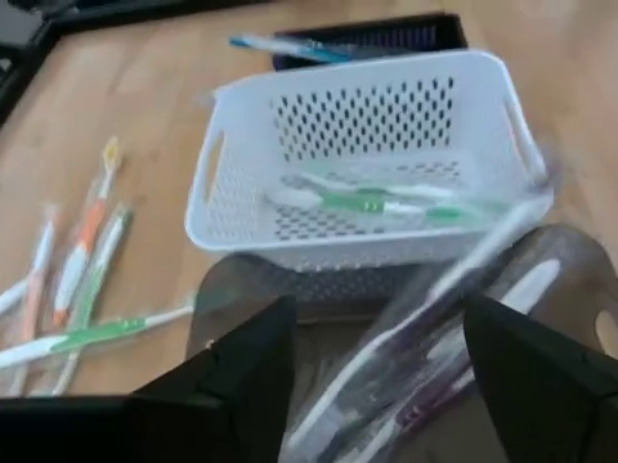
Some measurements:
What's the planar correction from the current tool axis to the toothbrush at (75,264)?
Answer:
221mm left, 78mm down.
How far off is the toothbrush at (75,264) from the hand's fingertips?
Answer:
About 309mm.
